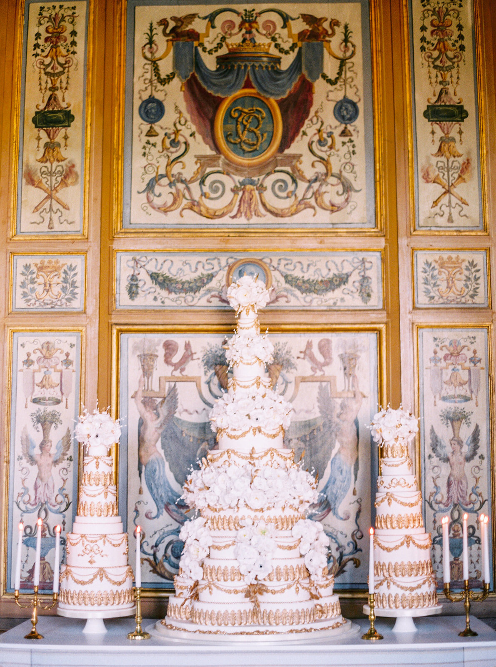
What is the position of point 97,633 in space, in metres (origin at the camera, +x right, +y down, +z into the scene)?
(-0.94, 1.87, 4.83)

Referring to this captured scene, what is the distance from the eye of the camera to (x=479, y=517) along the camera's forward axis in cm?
538

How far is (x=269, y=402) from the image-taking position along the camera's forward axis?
16.2 feet

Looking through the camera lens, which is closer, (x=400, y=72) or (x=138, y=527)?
(x=138, y=527)

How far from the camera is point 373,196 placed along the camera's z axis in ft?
19.7

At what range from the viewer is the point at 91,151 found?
20.0 ft

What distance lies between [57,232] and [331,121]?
232 cm

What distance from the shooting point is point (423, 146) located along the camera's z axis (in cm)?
605

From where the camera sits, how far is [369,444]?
571cm

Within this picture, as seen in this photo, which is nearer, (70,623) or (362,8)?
(70,623)

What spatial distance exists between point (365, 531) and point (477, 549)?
0.84m

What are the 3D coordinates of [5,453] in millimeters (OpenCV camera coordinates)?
(-1805, 891, 5770)

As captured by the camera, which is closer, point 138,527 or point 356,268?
point 138,527

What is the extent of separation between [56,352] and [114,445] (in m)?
0.84

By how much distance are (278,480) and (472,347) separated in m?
2.03

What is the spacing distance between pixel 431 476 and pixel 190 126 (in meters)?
3.27

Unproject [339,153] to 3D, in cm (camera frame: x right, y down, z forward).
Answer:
(72, -141, 607)

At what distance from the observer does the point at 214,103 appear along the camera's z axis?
6.16m

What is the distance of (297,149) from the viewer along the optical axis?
6.09 meters

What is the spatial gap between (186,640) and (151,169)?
3475mm

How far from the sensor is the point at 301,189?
604 centimetres
